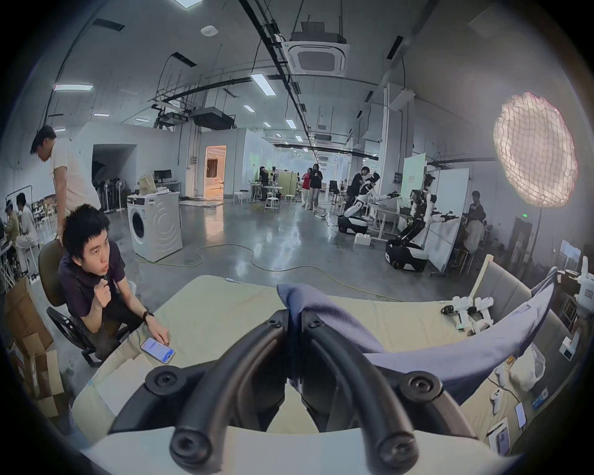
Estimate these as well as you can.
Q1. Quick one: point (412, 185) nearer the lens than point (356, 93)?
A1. Yes.

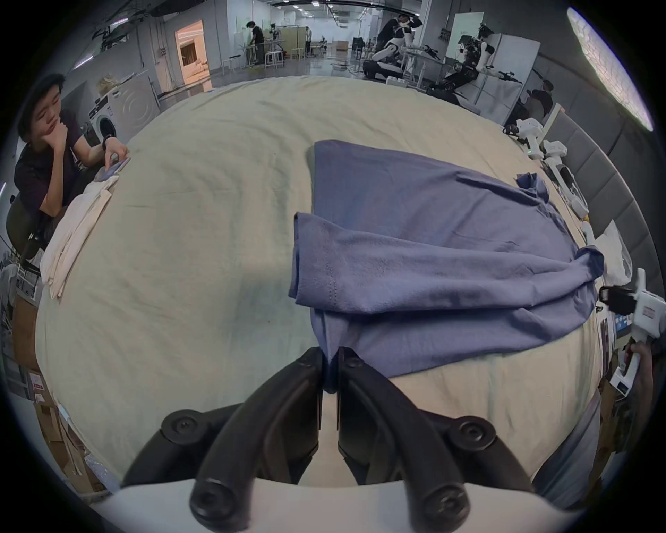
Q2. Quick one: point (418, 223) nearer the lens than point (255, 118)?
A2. Yes.

